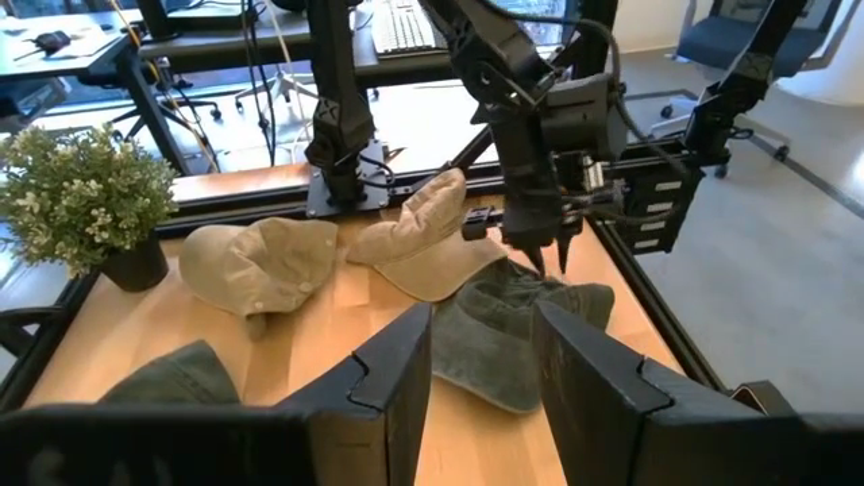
After a quarter turn to the left, which edge would the tan hat at (257, 267) be closer to, the bottom or top?
Answer: bottom
If the gripper is at the image centre, which way, left or right, must it move in the image to get away from the tan hat at (257, 267)?
Answer: right
Starting a slow upward pan at the bottom of the picture, which would a viewer see before the other: the dark hat at (184, 377) or the tan hat at (257, 267)?
Answer: the dark hat
Reading the photo as a north-up map, which of the dark hat at (184, 377) or the tan hat at (257, 267) would you reach first when walking in from its northern edge?
Answer: the tan hat
